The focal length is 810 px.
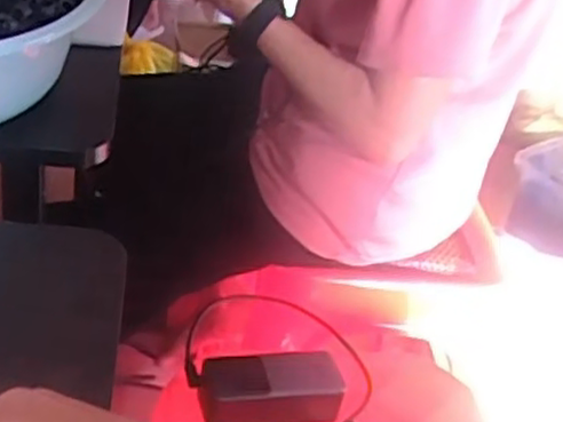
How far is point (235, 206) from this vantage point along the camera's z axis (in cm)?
99.4

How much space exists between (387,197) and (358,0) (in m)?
0.205

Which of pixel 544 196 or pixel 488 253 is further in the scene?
pixel 544 196

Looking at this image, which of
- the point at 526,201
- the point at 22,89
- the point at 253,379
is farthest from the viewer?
the point at 526,201

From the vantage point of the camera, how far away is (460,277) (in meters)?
0.986

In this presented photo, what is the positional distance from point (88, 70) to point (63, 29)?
0.472ft

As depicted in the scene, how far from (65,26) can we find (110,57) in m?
0.178

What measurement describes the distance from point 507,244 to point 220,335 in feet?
1.756

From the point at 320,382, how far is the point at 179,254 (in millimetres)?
306

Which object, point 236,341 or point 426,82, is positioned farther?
point 236,341

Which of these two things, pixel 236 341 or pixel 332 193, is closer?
pixel 332 193

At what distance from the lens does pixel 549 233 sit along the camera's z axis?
1.536m

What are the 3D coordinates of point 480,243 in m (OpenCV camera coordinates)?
(0.234, 0.038, 1.027)

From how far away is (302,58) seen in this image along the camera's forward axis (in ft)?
2.741

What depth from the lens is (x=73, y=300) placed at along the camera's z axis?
1.534 feet

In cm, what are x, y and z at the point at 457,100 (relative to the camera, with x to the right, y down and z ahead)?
(17.0, -11.0, 84.1)

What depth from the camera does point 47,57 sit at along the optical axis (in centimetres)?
55.7

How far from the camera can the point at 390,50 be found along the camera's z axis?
75.1 cm

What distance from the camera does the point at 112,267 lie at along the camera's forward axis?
1.631 ft

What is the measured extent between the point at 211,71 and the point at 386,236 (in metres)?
0.423

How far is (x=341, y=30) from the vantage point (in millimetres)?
833

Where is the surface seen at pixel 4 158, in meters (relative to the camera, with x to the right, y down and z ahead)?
(-0.210, -0.040, 0.593)

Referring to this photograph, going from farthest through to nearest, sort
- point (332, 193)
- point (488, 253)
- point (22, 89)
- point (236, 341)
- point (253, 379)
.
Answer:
point (236, 341) > point (488, 253) > point (332, 193) > point (253, 379) > point (22, 89)
